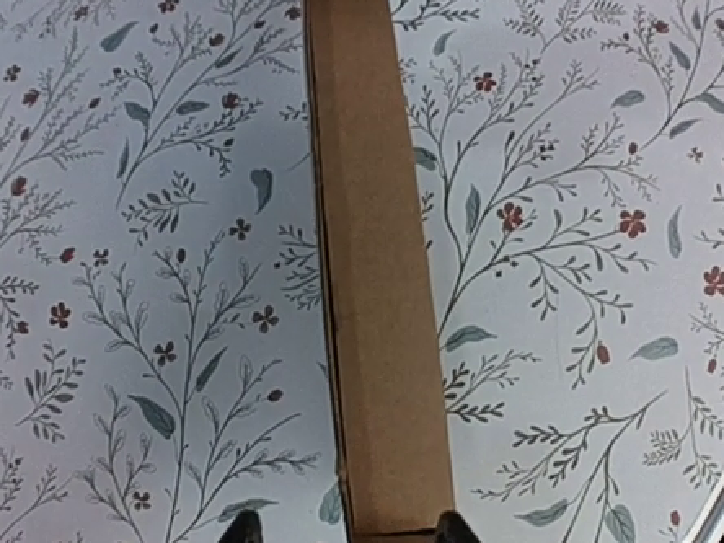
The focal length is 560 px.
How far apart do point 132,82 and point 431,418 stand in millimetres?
313

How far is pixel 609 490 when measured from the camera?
0.263m

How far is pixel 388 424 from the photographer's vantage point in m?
0.155

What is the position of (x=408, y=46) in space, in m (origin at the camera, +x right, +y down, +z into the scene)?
(0.030, -0.143, 0.334)

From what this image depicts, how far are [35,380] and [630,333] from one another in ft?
1.161

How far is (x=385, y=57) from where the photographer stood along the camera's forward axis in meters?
0.183

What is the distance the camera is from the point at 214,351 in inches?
11.77

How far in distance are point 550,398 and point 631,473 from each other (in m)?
0.064

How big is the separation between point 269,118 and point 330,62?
0.160 m

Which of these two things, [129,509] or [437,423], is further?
[129,509]

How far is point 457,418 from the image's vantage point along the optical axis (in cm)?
28.0

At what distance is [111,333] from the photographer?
306 millimetres

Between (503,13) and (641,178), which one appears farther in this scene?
(503,13)

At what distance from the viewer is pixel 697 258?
0.287m

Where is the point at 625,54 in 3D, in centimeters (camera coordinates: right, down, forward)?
(17.5, -14.2, 32.1)

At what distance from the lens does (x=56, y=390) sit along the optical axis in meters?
0.301

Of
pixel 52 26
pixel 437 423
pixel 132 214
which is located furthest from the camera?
pixel 52 26

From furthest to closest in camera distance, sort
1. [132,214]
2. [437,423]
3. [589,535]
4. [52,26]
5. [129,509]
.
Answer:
[52,26] → [132,214] → [129,509] → [589,535] → [437,423]

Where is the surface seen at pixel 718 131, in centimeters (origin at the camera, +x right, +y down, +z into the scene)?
(23.2, -8.9, 30.3)

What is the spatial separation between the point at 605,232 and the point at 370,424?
207mm

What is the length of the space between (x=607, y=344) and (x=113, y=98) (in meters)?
0.350

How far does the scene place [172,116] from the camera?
33.7cm

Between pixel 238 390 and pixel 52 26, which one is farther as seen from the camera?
pixel 52 26
